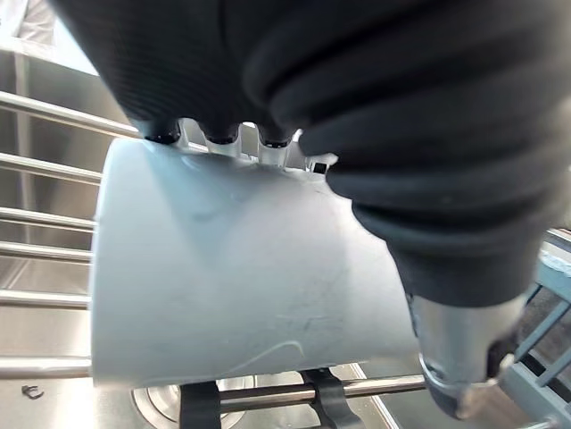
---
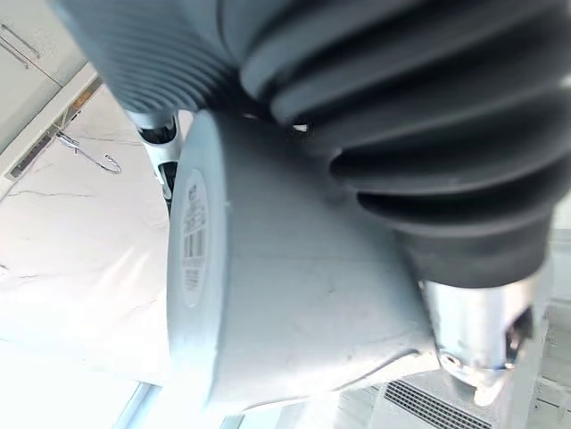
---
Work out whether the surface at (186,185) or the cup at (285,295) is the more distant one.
The surface at (186,185), it's more distant.
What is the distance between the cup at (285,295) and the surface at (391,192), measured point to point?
Best guess: 3.6 cm.
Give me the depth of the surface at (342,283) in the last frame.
Roughly 7.2 cm from the viewpoint.
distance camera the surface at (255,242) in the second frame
Looks like 6.5 cm.
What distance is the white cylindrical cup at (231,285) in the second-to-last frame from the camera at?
8.6 cm.
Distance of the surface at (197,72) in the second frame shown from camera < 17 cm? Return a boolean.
True
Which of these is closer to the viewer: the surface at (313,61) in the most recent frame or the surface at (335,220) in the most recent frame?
The surface at (313,61) in the most recent frame sits closer.
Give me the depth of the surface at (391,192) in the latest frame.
Approximately 6.5 cm.
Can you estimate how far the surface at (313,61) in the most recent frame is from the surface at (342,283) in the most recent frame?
About 5.2 cm apart.
